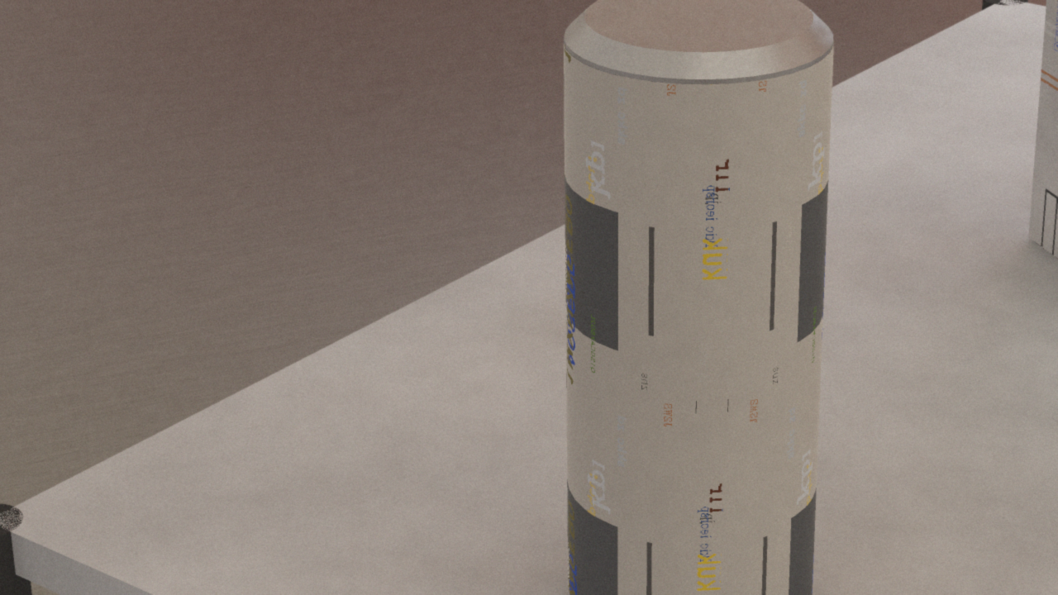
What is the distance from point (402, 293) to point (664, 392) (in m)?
1.516

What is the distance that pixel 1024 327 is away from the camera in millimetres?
664

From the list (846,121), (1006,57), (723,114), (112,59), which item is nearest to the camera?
(723,114)

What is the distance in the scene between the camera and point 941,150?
78.7cm

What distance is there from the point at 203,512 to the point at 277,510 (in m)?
0.017

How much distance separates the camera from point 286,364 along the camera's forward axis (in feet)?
6.163

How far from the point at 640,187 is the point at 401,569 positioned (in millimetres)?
125

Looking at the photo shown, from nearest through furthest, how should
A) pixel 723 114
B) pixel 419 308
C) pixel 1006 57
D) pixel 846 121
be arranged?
pixel 723 114
pixel 419 308
pixel 846 121
pixel 1006 57

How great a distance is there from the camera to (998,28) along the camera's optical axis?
2.958 ft

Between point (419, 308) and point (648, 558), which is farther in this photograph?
point (419, 308)

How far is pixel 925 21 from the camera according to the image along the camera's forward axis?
2.633 meters

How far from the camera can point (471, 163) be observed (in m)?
2.266

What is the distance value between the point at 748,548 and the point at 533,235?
5.270ft

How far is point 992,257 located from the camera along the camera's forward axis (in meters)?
0.708

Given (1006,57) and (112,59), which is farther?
(112,59)

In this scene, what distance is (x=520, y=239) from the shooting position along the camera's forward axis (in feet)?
6.886

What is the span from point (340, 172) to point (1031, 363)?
1.639 m

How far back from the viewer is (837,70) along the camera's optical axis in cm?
249.0

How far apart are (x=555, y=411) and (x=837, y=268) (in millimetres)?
120

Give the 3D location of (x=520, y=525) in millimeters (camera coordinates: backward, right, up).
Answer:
(-569, -2, -53)

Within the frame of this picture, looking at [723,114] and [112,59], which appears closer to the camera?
[723,114]

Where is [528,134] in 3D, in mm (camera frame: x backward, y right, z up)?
(-2334, 0, 155)

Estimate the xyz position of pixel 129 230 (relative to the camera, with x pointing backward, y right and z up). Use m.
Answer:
(-2.129, -0.347, 0.059)
